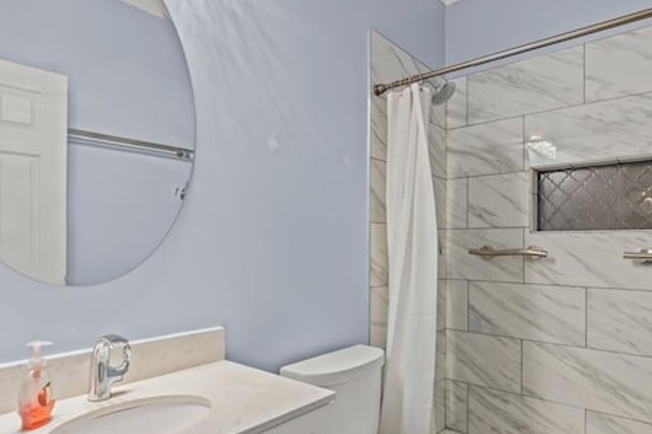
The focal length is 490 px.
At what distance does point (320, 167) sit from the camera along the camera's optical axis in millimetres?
1916

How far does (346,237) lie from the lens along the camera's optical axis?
203 cm

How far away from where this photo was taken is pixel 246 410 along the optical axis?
43.3 inches

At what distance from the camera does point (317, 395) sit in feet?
3.95

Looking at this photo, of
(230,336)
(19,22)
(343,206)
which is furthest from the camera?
(343,206)

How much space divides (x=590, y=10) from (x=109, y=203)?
2291 millimetres

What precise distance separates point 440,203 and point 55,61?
195 centimetres

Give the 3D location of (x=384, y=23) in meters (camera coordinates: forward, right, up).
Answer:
(2.32, 0.27, 0.89)

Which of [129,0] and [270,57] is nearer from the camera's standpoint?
[129,0]

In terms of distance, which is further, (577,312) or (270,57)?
(577,312)

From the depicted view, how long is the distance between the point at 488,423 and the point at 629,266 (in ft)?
3.48

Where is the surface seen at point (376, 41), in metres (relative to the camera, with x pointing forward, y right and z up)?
(2.26, 0.23, 0.79)

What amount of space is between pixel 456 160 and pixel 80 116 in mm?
1968

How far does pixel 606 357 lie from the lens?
2162mm

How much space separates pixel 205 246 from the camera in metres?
1.49

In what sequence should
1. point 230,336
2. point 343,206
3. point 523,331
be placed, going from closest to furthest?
point 230,336
point 343,206
point 523,331

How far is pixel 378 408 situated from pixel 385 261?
0.66 meters

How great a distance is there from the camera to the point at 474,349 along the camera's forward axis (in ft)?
8.41

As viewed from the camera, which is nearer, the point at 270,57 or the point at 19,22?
the point at 19,22

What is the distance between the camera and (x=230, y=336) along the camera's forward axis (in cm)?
154

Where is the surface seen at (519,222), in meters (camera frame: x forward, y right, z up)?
(2.44, 0.98, -0.03)

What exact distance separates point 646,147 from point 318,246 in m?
1.51

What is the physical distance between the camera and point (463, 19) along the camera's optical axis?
2.77m
